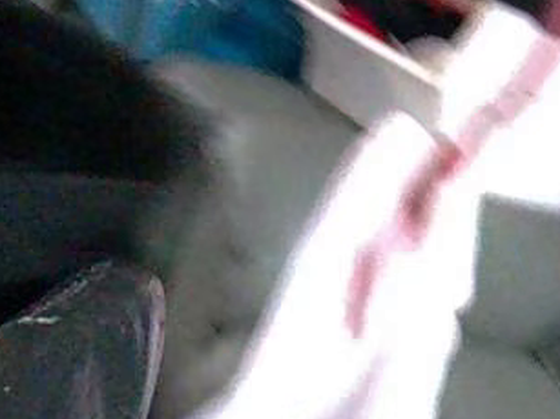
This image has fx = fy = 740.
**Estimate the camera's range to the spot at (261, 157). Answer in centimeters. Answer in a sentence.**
It's about 81.2 cm away.

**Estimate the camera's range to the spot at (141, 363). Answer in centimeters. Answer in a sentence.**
It's about 8.6 cm away.

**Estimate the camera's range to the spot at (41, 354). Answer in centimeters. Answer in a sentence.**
It's about 7.0 cm away.

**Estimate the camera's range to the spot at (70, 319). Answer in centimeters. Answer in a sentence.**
It's about 7.5 cm away.

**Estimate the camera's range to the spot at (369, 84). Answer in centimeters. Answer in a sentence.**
It's about 88.9 cm away.

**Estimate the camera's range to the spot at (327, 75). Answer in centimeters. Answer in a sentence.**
It's about 93.8 cm away.

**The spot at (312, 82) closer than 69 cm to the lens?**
No.

